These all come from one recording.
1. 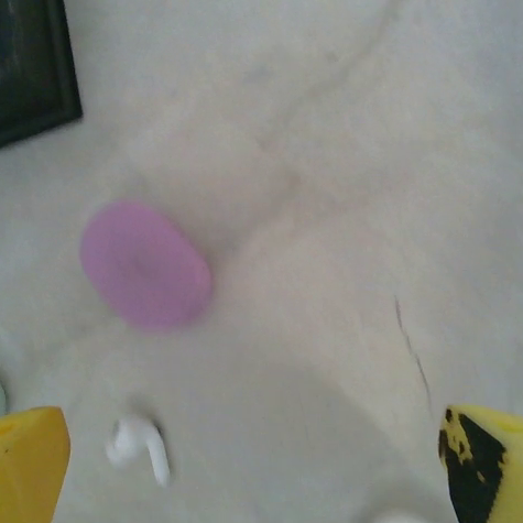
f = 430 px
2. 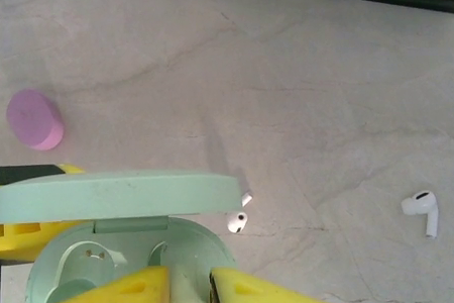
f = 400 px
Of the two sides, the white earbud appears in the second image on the right.
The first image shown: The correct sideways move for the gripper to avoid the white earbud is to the right.
